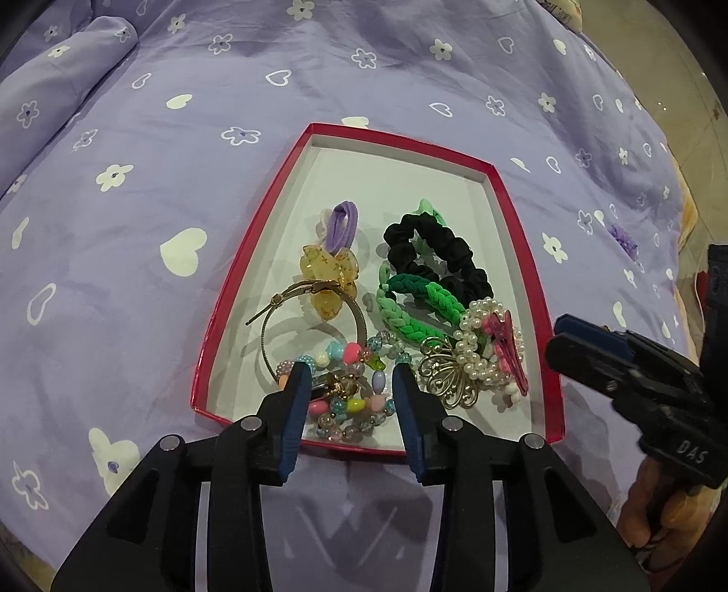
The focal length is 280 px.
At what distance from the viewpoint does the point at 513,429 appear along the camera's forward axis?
14.9 centimetres

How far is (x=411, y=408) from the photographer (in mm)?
86

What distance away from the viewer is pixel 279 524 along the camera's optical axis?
100mm

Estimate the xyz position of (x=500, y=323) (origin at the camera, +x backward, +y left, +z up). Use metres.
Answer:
(-0.151, -0.089, -0.014)

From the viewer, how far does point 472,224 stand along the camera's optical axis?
24.6 cm

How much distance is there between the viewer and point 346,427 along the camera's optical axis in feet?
0.449

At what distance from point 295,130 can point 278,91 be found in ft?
0.323

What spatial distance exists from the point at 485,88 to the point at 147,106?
0.544 metres

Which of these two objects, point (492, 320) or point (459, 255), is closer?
point (492, 320)

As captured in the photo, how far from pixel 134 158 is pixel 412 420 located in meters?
0.330

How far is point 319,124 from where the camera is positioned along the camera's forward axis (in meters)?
0.257

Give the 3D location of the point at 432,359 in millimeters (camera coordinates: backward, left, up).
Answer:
(-158, -48, -35)

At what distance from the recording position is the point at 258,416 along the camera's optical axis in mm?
84

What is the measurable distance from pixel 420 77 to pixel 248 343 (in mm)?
463

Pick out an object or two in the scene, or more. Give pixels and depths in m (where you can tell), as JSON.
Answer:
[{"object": "metal bangle", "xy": [314, 318]}, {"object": "red tray", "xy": [505, 213], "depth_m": 0.236}, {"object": "braided green band", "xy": [409, 305]}, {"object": "black scrunchie", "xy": [436, 254], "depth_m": 0.192}, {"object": "purple hair tie", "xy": [344, 223]}, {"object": "beaded bracelet", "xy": [350, 401]}]

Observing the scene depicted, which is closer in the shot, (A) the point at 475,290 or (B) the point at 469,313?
(B) the point at 469,313

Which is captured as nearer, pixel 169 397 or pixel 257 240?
pixel 169 397

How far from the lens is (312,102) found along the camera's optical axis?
29.5 centimetres
